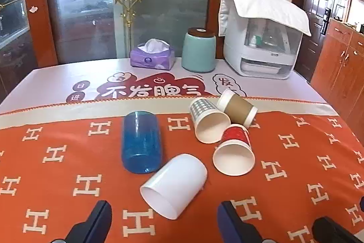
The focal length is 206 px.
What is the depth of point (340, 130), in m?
0.487
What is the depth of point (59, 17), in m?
0.598
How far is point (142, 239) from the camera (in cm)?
28.2
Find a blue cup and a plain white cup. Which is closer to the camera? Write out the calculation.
Blue cup: at (140, 142), depth ~ 34.1 cm
Plain white cup: at (175, 184), depth ~ 28.7 cm
Comparison: 28.7 < 34.1
Closer to the camera: plain white cup
